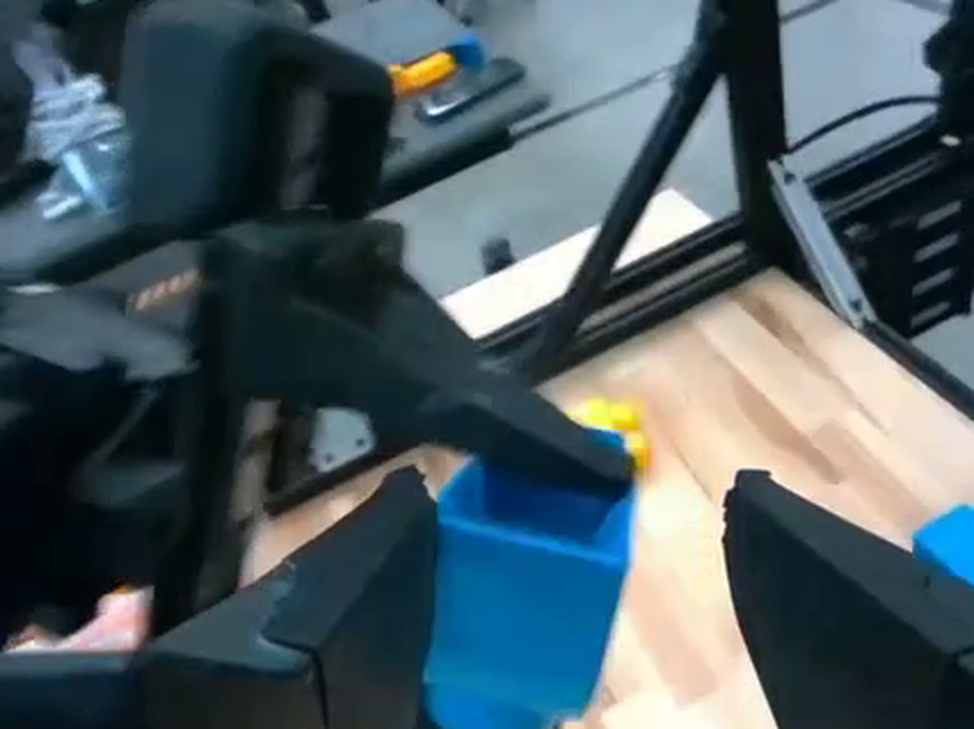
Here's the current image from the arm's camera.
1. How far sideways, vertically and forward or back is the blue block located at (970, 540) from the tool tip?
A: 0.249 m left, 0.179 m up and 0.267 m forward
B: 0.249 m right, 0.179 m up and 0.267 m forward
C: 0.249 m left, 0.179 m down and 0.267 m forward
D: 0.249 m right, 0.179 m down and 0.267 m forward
D
